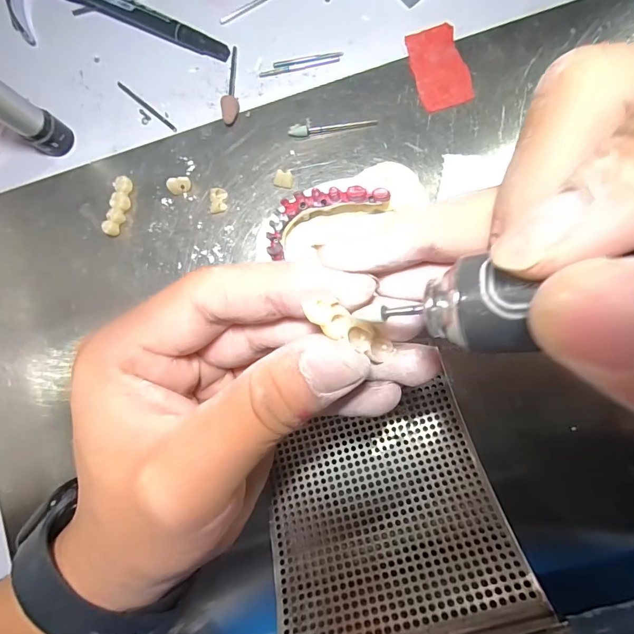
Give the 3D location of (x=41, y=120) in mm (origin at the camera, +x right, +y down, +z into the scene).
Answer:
(-144, -103, 207)

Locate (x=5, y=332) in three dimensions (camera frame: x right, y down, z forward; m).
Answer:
(-0.176, 0.009, 0.225)

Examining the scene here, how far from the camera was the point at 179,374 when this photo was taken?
12.5 centimetres

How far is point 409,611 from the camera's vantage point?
0.481ft

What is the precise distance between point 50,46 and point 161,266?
0.149 meters

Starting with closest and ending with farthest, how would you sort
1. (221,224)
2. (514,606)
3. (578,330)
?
(578,330) → (514,606) → (221,224)

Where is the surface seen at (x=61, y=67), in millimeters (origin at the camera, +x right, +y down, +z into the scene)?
(-147, -144, 229)

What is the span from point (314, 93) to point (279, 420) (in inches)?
7.25

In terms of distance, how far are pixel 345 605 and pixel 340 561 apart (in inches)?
0.61

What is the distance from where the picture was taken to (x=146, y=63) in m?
0.225

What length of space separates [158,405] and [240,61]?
195mm

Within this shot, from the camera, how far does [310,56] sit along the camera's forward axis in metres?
0.217

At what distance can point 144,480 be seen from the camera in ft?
0.340

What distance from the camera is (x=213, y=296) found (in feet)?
0.359

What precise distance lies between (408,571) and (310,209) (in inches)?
5.87

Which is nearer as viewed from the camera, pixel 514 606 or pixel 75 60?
pixel 514 606

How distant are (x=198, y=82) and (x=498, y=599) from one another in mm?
278

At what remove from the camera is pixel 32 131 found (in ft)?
0.675

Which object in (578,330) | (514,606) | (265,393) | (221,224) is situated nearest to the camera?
(578,330)

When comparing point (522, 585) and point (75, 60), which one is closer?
point (522, 585)

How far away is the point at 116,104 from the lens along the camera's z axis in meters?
0.225

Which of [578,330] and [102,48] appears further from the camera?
[102,48]

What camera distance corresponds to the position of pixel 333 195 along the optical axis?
6.17 inches
